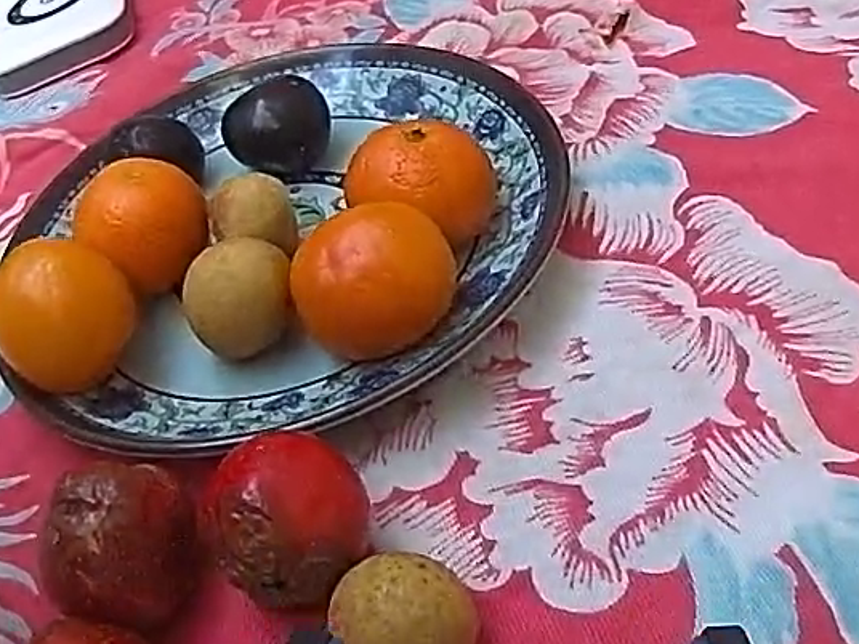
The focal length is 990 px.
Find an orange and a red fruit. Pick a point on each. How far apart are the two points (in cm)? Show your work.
Orange: pixel (374, 274), depth ≈ 19.3 cm
Red fruit: pixel (284, 507), depth ≈ 16.0 cm
Offset in the image plane ≈ 4.4 cm
Depth offset = 19.3 − 16.0 = 3.3 cm
Straight-line distance = √(offset in the image plane² + depth offset²) = √(4.4² + 3.3²) = 5.5 cm
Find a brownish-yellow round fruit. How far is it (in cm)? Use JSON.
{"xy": [401, 614], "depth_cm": 15.3}
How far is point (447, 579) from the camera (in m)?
0.159
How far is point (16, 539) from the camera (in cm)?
19.3
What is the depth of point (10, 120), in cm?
31.5
